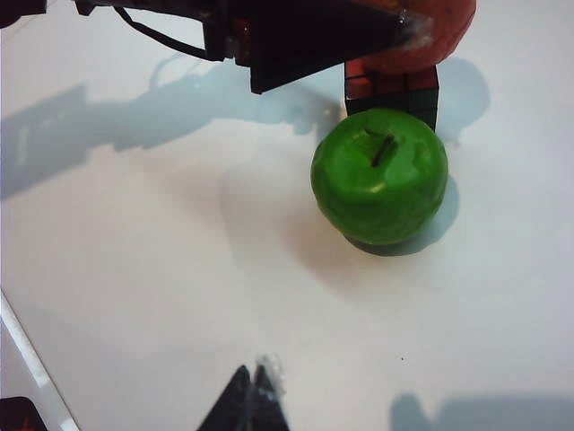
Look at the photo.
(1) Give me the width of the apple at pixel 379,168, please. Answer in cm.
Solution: Somewhere near 7.6 cm.
